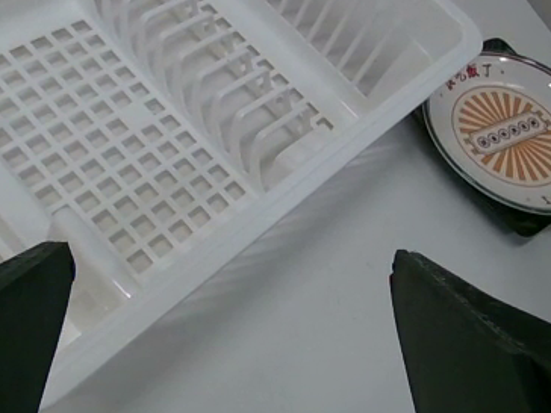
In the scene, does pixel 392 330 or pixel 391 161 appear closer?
pixel 392 330

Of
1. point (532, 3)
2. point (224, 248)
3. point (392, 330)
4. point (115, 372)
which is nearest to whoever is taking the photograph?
point (224, 248)

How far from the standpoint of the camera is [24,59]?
0.47m

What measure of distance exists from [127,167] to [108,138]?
2.8 centimetres

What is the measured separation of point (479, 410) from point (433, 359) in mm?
23

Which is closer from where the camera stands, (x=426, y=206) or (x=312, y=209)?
(x=312, y=209)

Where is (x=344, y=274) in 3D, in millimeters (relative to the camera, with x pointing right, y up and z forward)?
(56, -56, 491)

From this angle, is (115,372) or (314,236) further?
(314,236)

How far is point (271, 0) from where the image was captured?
564 millimetres

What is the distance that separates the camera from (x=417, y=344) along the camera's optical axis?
0.413 feet

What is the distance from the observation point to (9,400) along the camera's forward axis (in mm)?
114

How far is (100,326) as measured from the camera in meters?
0.26

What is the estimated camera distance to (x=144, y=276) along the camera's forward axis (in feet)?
1.39

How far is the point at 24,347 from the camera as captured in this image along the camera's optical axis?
0.12 meters

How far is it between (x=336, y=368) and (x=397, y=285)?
1.060 ft

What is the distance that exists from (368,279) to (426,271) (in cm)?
38.0

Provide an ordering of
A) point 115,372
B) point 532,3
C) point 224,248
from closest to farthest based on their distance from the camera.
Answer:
point 224,248, point 115,372, point 532,3

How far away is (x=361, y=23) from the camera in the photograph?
0.52 metres

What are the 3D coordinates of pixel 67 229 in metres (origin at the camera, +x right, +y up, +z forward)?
(-0.144, -0.016, 0.406)

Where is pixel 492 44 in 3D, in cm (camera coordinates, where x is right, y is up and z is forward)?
(24.1, 18.0, 66.3)

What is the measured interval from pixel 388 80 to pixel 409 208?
116 mm

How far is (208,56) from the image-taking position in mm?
541

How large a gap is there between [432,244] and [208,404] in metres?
0.25
